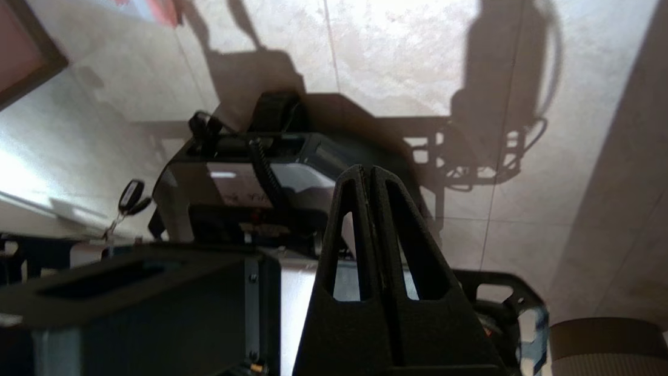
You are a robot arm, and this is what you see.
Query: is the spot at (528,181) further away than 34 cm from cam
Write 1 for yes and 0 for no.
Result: 1
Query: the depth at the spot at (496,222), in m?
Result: ~0.893 m
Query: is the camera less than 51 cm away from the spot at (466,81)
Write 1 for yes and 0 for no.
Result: 0
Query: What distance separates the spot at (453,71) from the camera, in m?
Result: ~0.673 m
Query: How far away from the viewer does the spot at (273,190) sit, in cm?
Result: ~59.6 cm
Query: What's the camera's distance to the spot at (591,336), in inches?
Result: ~41.7 in
